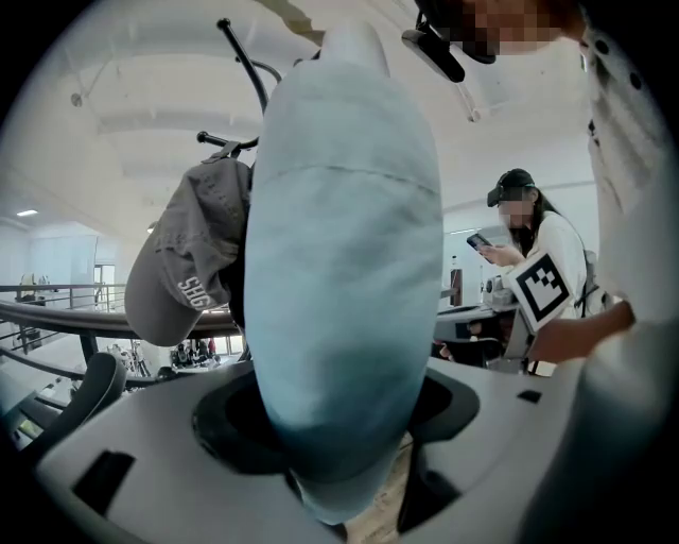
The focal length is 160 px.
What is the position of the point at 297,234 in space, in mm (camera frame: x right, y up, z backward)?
(-14, 13, -52)

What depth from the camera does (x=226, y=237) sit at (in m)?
0.16

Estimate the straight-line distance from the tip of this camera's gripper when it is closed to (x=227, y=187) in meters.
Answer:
0.22

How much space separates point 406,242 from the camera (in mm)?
57

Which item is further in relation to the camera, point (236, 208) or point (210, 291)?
point (236, 208)

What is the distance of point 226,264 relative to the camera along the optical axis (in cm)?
15.1

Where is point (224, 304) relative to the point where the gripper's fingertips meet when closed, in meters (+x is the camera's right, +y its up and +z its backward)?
(-0.137, 0.018, -0.046)

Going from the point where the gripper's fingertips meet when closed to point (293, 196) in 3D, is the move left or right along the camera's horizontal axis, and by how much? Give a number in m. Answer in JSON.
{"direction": "left", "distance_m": 0.024}

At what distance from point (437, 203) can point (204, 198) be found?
208 millimetres

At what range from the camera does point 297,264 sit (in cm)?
5.3

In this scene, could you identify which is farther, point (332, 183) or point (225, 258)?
point (225, 258)

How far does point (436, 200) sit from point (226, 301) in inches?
8.08

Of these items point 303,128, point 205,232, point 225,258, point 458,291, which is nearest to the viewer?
point 303,128

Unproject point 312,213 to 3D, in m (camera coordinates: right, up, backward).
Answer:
(-0.009, 0.020, -0.051)

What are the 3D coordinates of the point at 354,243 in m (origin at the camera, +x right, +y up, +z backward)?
(0.005, 0.010, -0.052)

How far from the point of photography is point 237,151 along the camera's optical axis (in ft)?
0.64

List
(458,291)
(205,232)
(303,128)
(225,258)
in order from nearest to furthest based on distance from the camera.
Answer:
(303,128)
(205,232)
(225,258)
(458,291)

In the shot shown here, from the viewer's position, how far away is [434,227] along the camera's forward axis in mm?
62

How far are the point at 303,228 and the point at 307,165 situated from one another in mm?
23

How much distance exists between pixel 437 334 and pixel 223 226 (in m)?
0.29

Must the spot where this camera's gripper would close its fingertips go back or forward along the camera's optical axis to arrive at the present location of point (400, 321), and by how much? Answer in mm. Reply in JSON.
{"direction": "back", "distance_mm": 54}

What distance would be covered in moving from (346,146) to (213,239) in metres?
0.17

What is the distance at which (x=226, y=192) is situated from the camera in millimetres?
154

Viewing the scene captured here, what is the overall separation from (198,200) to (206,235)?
0.144ft

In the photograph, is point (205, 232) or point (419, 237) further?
point (205, 232)

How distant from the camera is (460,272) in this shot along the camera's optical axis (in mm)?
2065

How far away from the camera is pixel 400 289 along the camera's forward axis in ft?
0.18
